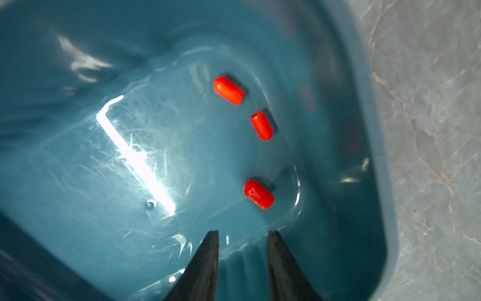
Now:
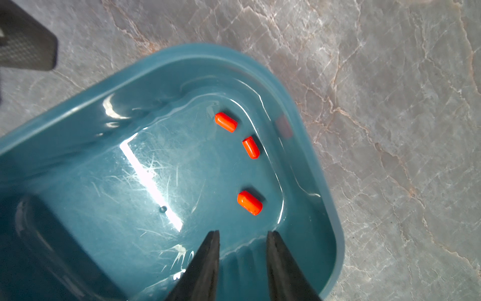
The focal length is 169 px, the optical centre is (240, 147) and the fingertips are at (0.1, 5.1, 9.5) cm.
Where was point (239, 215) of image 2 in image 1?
[245, 209]
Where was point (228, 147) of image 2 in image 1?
[232, 125]
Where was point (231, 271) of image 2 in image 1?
[235, 270]
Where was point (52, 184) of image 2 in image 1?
out of view
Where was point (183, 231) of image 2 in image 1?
[176, 229]
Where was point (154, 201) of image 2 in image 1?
[137, 195]
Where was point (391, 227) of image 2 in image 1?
[414, 215]
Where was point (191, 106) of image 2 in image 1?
[179, 67]
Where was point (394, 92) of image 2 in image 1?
[445, 53]
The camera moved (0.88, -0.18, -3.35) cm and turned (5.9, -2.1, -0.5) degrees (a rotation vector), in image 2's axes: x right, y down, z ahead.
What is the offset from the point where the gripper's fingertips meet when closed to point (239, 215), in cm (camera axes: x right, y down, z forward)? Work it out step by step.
Same point in image 1: (245, 209)
Lens distortion: small, but non-square pixels can throw off triangulation
Estimated depth ≈ 16.1 cm
Right of the camera ≈ -0.1 cm
Down from the camera ≈ 6.1 cm
From the fingertips = (right, down, depth) - fingertips = (-0.1, 6.1, 16.1) - (0.1, 5.1, 9.5) = (-0.2, 1.0, 6.6) cm
Is that point where the fingertips would close? no
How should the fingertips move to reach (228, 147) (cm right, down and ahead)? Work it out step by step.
Same point in image 1: (232, 125)
Lens distortion: small
Without the rotation = (232, 125) rotated by (-5.9, 2.1, 0.5) degrees = (238, 142)
Parallax in x = 238 - 228 = 10 px
Pixels from centre = 238 - 240 = -2 px
Depth = (focal length · move right - pixels from centre · move ahead) / parallax = (169 · 0.88 - (-2) · (-3.35)) / 10 = (148.72 - 6.7) / 10 = 142.02 / 10 = 14.2 cm
Right of the camera = (x - centre x) · depth / focal length = (228 - 240) · 14.2 / 169 = -1.0 cm
Down from the camera = (y - centre y) · depth / focal length = (147 - 147) · 14.2 / 169 = 0.0 cm
From the fingertips = (right, down, depth) - fingertips = (-1.0, 0.0, 14.2) - (0.1, 5.1, 9.5) = (-1.1, -5.1, 4.7) cm
Is that point where the fingertips would close? no
